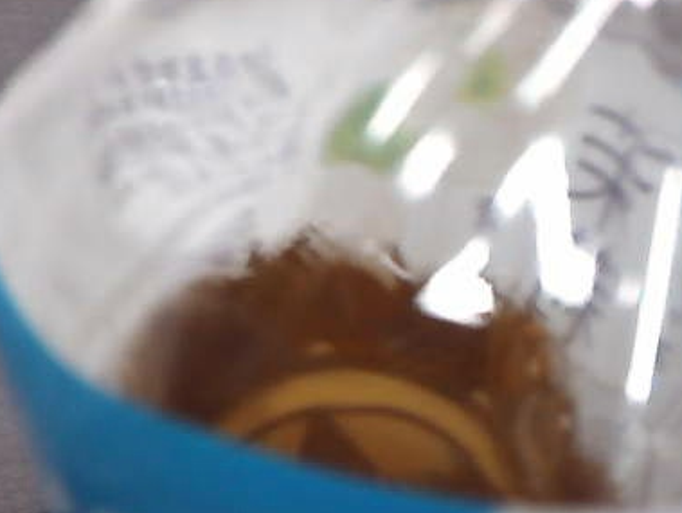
Q: How far does the camera sit from the spot at x=351, y=452? Measure in cm. Number only.
A: 18.6
Q: Tell me how far into the scene the spot at x=4, y=434 sits, measured from the camera. Measure in cm. Number only.
A: 23.3
Q: What's the camera's distance to the spot at x=42, y=9? Measure in cm. Number only.
A: 40.4
